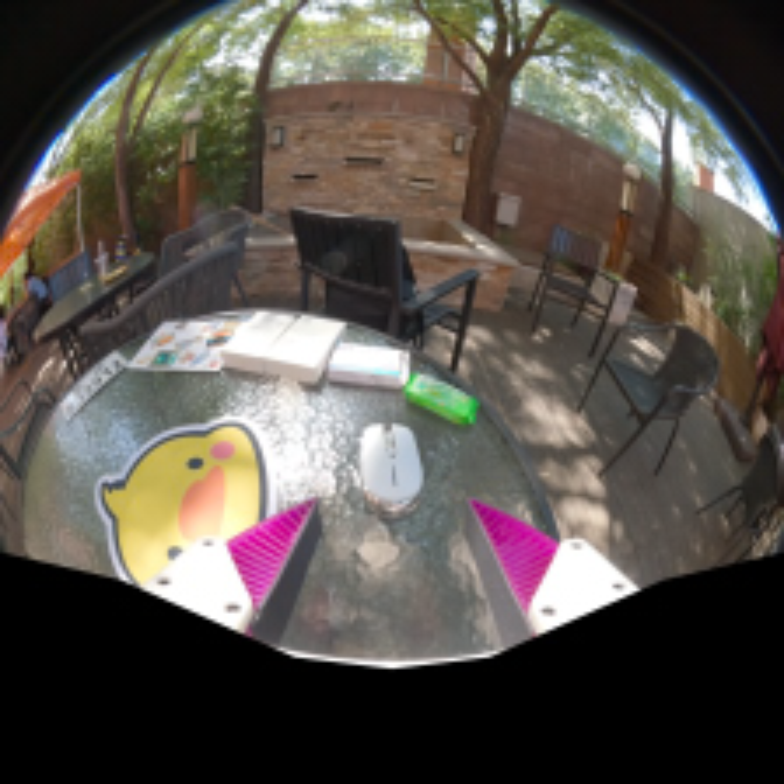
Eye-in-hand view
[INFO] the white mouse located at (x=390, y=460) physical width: 5.6 centimetres
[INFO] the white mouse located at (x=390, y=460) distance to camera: 28.4 centimetres
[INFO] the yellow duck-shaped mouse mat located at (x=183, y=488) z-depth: 24.5 centimetres
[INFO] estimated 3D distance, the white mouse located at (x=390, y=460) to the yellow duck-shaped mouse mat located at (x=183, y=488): 21.6 centimetres
